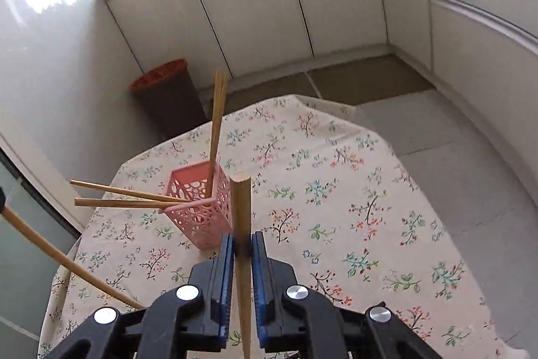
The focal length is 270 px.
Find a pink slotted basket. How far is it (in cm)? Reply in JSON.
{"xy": [202, 219], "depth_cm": 32.8}
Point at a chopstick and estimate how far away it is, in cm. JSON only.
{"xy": [221, 77], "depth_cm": 31.1}
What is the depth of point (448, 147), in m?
0.642
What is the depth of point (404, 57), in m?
1.015
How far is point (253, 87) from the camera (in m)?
1.279
